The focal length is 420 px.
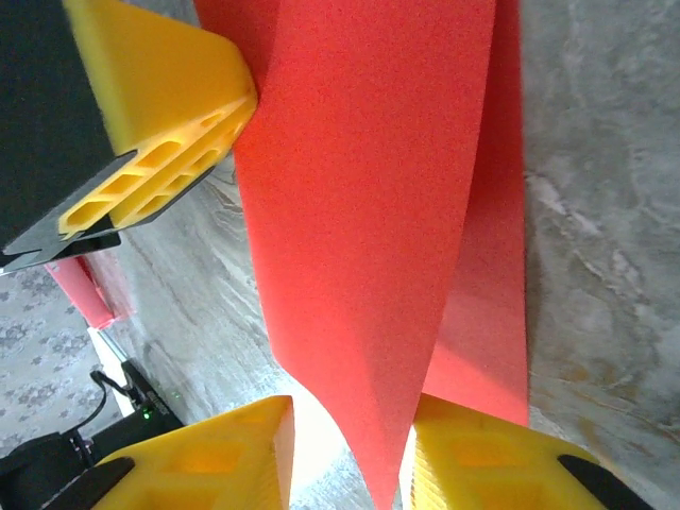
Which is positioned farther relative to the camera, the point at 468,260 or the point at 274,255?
the point at 274,255

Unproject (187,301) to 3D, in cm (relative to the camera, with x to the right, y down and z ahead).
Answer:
(-9.0, 2.7, 24.3)

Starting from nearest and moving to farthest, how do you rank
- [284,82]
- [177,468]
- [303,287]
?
[177,468], [284,82], [303,287]

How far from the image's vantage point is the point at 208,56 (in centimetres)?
10.2

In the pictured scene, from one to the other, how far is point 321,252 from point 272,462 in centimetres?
6.4

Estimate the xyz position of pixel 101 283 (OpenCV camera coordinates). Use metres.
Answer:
(-0.248, 0.029, 0.426)

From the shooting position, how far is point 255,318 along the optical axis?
0.182 meters

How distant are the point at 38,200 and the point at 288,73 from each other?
6.5 centimetres

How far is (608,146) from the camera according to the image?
0.210 ft

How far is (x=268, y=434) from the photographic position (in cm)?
7.1

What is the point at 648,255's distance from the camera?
2.57 inches

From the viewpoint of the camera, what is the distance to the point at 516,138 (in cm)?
7.3

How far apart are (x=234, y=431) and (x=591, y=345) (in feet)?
0.222

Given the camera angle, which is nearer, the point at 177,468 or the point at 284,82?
the point at 177,468

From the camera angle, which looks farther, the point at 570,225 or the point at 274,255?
the point at 274,255

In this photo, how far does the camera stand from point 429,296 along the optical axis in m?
0.096

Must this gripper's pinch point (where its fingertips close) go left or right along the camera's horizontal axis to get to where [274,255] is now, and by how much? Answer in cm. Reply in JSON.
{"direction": "left", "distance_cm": 2.3}

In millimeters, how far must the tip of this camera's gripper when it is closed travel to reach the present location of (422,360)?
24

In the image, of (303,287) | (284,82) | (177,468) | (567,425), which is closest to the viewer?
(177,468)

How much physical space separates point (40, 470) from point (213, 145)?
38.2 centimetres

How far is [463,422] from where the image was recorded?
0.074 m

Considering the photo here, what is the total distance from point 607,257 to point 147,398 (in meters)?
0.471

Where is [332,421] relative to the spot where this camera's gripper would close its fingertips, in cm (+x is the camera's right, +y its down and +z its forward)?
(-0.5, 3.1, 7.3)

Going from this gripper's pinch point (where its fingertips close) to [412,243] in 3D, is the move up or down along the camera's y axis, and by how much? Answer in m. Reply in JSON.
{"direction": "up", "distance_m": 0.038}

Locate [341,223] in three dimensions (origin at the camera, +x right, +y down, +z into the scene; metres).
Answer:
(0.000, -0.008, 0.111)

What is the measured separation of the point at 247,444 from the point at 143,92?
0.075 metres

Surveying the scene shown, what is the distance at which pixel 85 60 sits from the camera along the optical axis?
0.085 meters
